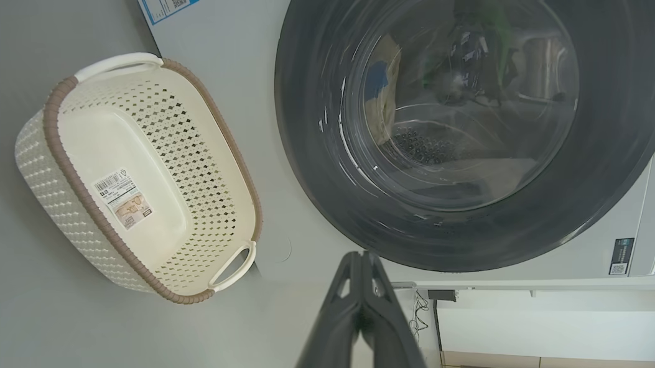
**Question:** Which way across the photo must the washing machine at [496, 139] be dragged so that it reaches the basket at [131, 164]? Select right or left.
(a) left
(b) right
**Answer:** a

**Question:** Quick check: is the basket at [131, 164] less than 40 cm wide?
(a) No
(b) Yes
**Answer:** b

